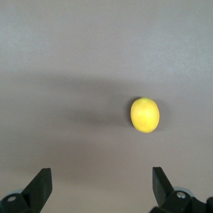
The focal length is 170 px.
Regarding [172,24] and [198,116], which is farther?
[198,116]

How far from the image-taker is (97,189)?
46.9 cm

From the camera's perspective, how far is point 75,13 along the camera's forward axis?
389 mm

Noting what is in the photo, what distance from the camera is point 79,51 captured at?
1.327 feet

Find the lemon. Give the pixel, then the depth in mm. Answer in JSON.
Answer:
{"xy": [145, 115], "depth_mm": 362}

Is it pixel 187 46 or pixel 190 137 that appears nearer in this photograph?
pixel 187 46

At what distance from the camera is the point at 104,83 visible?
16.09 inches

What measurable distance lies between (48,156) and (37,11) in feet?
1.203

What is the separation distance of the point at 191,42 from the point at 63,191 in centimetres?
50.2

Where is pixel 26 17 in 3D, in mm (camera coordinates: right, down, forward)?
(-191, -211, 413)

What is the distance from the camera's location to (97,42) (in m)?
0.392

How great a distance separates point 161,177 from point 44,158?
422 mm

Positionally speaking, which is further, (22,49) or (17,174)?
(17,174)

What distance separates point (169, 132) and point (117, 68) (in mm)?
196

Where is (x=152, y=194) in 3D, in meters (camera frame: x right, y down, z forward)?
(0.122, 0.232, 0.442)

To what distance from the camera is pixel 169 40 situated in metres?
0.362

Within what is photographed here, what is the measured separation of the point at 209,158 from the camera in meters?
0.397

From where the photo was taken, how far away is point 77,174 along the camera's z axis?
47.1 cm
